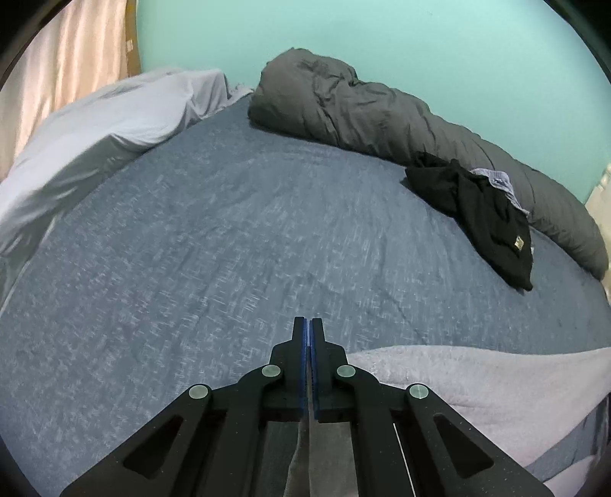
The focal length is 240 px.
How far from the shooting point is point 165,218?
32.5 centimetres

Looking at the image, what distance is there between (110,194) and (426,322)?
59.4cm

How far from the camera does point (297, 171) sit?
0.46 m

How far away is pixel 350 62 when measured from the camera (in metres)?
0.65

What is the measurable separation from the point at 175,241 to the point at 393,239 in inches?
13.48

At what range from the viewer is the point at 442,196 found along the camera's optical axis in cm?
44.6

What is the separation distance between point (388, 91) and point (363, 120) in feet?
0.59

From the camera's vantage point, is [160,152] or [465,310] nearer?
[465,310]

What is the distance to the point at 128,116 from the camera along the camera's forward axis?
1.337ft

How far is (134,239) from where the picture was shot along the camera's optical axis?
286mm

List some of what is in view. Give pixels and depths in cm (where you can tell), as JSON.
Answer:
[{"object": "dark grey duvet", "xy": [382, 114], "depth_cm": 48.2}, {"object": "pale sheet", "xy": [95, 130]}]

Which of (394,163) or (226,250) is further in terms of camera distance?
(394,163)

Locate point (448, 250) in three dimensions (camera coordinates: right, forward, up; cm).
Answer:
(26.2, 37.9, 1.6)

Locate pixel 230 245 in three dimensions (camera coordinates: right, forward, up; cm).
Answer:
(-10.5, 31.3, 2.0)

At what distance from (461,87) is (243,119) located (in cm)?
84.4

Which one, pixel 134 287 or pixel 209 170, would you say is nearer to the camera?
pixel 134 287

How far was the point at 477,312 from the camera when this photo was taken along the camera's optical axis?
29.9cm

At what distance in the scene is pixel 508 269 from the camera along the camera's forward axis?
0.35 m
